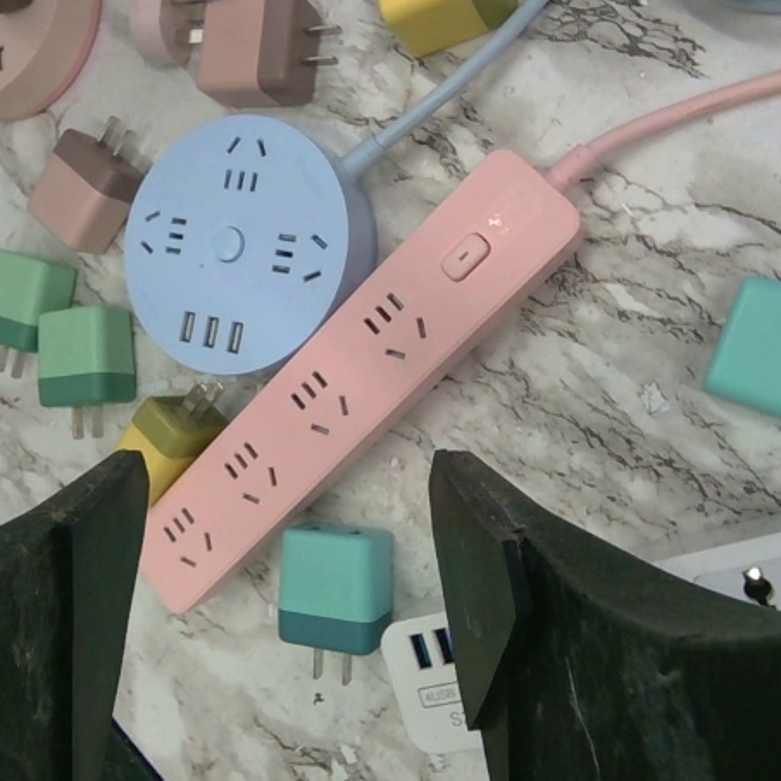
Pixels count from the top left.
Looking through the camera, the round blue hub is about 30.6 cm away.
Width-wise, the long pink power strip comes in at 4.5 cm.
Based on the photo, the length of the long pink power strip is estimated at 22.7 cm.
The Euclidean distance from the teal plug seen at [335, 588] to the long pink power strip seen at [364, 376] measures 8.3 cm.
